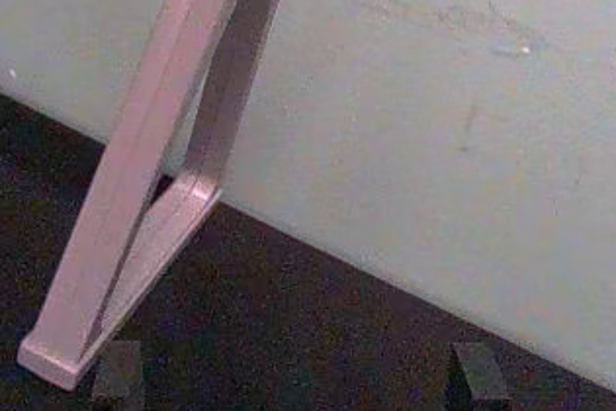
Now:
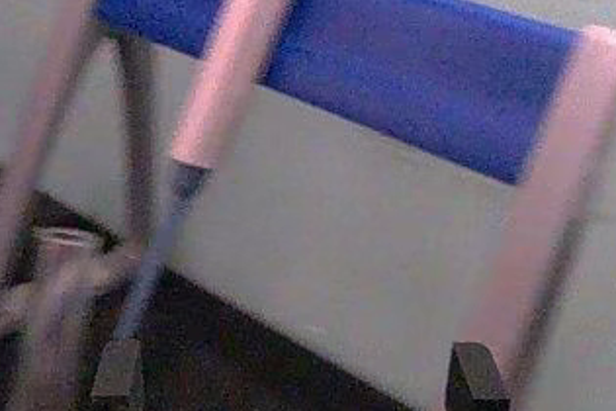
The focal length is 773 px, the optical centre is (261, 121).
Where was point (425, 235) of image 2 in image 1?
out of view
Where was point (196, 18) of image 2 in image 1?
out of view
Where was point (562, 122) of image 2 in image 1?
out of view
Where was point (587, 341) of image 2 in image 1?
[295, 67]
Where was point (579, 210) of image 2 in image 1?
out of view
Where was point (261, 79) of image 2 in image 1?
out of view
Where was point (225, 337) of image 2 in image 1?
out of view
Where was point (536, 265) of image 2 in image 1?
out of view
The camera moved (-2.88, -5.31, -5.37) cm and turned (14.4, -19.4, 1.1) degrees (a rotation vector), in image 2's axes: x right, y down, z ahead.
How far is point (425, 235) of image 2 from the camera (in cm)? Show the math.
Same point in image 1: out of view, so can't triangulate
Depth ≈ 47.8 cm
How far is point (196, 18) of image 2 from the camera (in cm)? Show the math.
Same point in image 1: out of view, so can't triangulate
Depth ≈ 40.3 cm
